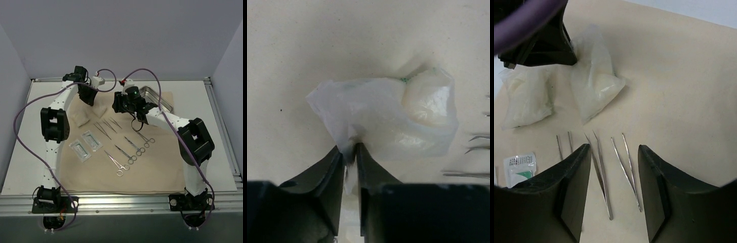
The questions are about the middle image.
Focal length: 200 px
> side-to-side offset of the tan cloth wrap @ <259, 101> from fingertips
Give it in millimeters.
left: 78 millimeters
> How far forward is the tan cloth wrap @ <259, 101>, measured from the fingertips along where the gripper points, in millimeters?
35 millimeters
